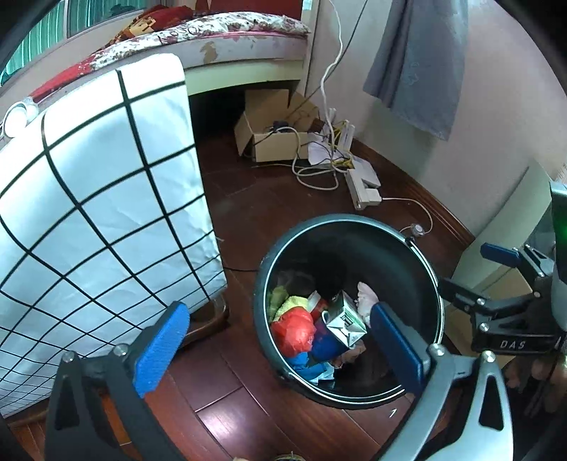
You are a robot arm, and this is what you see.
[INFO] pixel [190, 79] depth from viewpoint: 50.7 centimeters.
[INFO] depth reading for pixel [192, 209]: 14.0 centimeters.
[INFO] 3D dist pixel [367, 185] to pixel [190, 79]: 69.7 centimeters.
[INFO] pixel [207, 159] z-depth: 74.8 centimeters.
